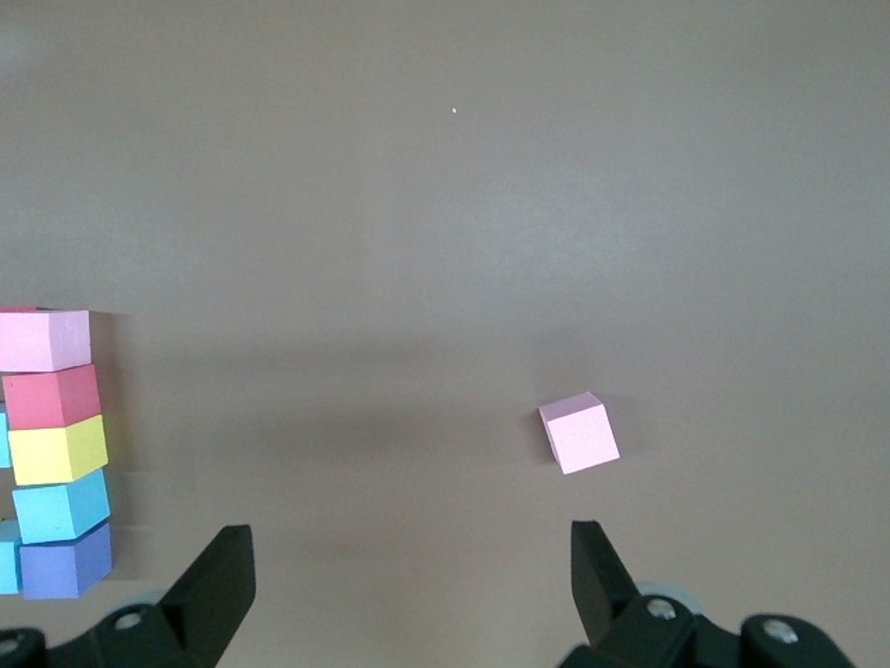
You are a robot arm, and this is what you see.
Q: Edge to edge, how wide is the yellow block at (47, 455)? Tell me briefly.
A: roughly 0.058 metres
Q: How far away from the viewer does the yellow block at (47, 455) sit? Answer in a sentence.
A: It's about 0.566 metres away.
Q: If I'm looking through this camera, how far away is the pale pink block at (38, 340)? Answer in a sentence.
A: I'd say 0.546 metres.
